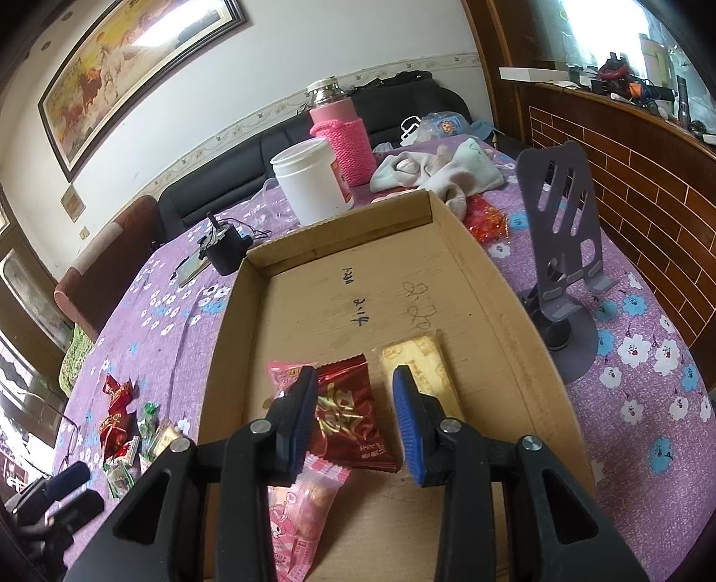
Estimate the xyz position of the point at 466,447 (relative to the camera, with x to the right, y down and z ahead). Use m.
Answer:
(0.032, 0.042, 0.066)

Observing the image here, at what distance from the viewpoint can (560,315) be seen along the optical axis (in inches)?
4.31

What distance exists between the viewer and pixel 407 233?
267 millimetres

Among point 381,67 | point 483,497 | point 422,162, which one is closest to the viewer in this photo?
point 483,497

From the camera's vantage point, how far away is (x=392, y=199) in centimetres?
24.9

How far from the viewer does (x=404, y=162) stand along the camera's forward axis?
12.18 inches

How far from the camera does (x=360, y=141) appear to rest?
0.37 m

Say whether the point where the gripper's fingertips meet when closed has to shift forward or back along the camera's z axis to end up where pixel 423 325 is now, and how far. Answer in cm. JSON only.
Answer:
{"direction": "forward", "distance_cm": 6.0}

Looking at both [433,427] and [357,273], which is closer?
[433,427]

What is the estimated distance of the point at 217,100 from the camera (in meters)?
1.13

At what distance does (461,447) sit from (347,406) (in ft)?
0.27

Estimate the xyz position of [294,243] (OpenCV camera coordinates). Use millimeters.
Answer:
(-62, -58, 272)

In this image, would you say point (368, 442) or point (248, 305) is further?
point (248, 305)

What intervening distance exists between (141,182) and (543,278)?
2212 millimetres

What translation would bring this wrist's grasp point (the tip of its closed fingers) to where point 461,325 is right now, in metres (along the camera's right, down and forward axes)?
(0.072, -0.020, 0.051)

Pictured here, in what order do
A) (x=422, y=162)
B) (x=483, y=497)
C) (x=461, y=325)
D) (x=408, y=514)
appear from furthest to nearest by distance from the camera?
(x=422, y=162) → (x=461, y=325) → (x=408, y=514) → (x=483, y=497)

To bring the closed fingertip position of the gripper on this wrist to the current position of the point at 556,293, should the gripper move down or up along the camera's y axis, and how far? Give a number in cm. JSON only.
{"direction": "up", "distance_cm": 4.1}

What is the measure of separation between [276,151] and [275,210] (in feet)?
3.22

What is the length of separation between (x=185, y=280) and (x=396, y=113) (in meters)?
1.23

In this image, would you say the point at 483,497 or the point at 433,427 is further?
the point at 433,427

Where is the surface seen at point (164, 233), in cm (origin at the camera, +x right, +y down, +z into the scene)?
(-121.4, -42.7, 140.9)

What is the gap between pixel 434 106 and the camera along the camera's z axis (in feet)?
3.44

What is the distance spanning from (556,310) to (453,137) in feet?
1.61

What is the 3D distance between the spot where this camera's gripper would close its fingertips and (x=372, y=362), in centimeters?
5.5

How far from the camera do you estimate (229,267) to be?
356mm

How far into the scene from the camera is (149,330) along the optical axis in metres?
0.34

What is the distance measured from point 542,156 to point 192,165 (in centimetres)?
189.0
